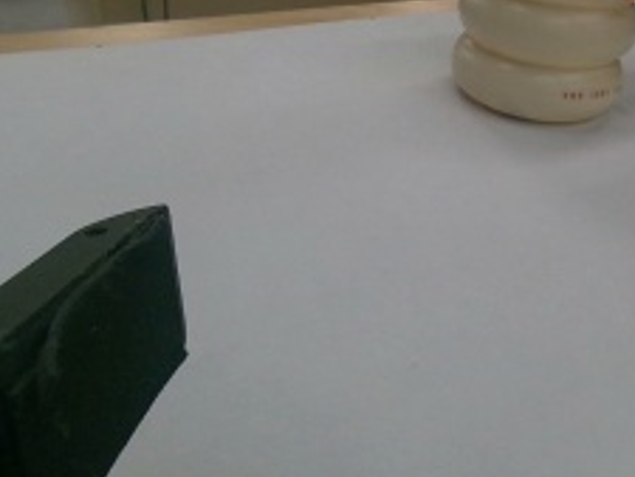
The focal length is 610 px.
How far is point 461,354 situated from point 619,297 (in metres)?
0.069

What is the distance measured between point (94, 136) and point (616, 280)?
241 mm

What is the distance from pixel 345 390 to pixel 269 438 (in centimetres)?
2.6

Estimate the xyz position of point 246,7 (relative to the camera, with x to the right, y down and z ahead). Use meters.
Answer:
(-0.173, -0.587, 1.581)

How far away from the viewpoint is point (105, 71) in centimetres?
36.8

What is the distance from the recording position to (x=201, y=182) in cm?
27.3

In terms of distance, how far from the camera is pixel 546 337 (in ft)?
0.645

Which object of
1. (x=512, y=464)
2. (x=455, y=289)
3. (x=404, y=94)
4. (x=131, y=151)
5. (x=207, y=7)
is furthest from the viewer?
(x=207, y=7)

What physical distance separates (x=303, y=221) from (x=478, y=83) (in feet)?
0.498

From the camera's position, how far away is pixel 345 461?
0.163 metres

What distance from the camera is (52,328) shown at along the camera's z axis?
6.9 cm

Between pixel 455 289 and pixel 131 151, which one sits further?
pixel 131 151

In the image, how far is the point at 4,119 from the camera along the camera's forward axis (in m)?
0.316

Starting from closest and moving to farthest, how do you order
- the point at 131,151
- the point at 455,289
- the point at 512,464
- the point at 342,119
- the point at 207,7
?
the point at 512,464
the point at 455,289
the point at 131,151
the point at 342,119
the point at 207,7

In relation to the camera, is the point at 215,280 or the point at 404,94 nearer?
the point at 215,280

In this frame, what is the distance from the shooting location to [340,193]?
267mm

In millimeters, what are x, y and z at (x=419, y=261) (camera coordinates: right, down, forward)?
(39, 9, 230)

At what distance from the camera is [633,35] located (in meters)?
0.305

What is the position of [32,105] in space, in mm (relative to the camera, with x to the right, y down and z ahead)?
(-139, -66, 328)

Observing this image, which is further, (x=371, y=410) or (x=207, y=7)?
(x=207, y=7)

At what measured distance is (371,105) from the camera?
13.51 inches

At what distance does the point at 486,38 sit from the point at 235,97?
141mm

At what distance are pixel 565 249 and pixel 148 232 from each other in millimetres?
192
